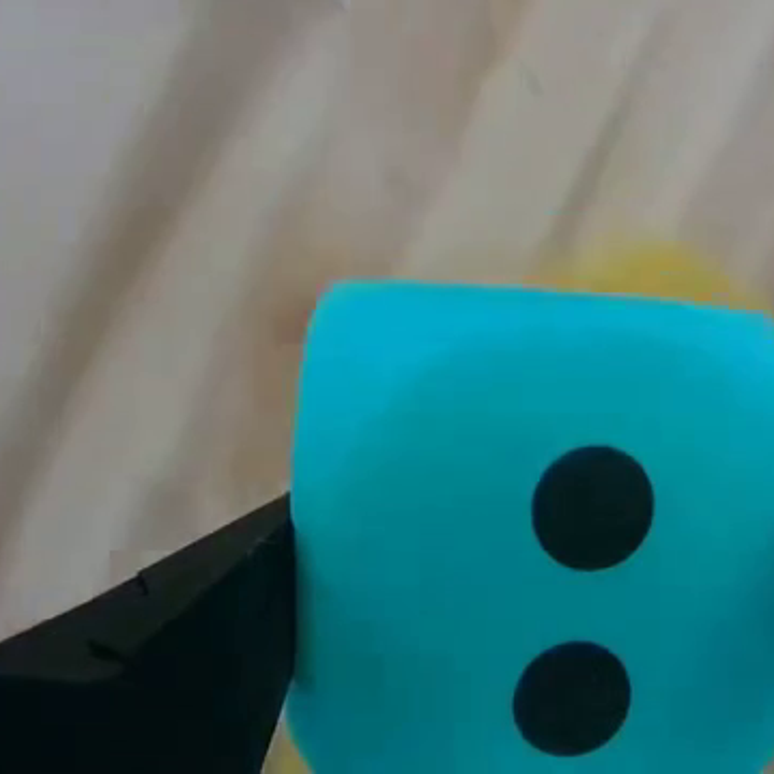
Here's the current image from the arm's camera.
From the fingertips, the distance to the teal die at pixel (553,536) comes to 18mm.
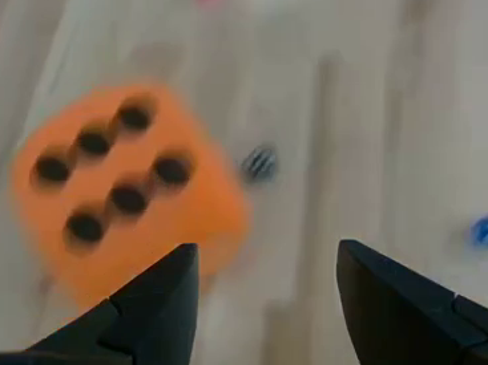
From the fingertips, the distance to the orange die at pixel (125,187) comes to 76mm.
